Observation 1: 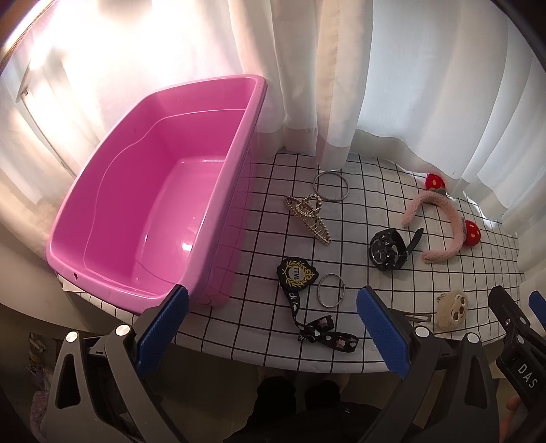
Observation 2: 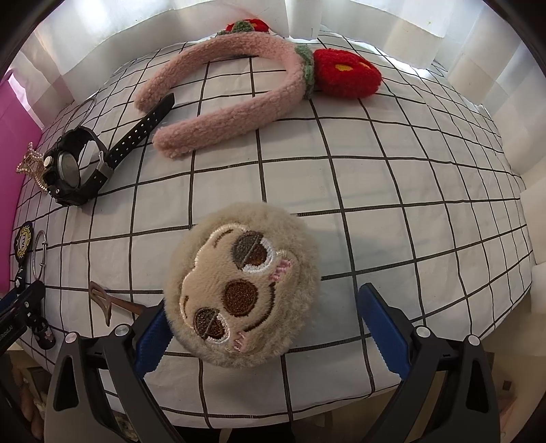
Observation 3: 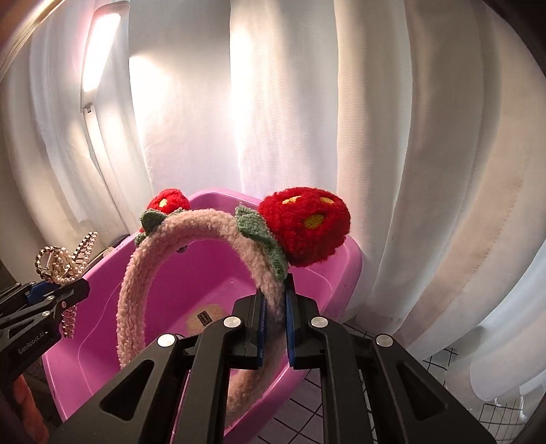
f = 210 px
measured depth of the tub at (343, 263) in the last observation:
18.6 cm
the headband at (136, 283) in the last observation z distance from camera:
10.3 cm
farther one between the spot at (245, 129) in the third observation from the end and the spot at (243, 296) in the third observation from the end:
the spot at (243, 296) in the third observation from the end
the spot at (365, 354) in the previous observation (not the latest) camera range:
10.0 cm
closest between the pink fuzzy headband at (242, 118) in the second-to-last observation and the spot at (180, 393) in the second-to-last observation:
the spot at (180, 393) in the second-to-last observation
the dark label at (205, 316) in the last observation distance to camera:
29.9 cm
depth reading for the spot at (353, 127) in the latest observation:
14.4 cm
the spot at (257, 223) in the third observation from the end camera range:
37.0 cm
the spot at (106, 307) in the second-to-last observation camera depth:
10.5 cm
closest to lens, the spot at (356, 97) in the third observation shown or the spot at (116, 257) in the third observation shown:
the spot at (356, 97) in the third observation shown
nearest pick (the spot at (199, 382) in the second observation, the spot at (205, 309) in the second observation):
the spot at (205, 309) in the second observation
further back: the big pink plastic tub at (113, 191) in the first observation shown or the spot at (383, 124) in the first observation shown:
the spot at (383, 124) in the first observation shown
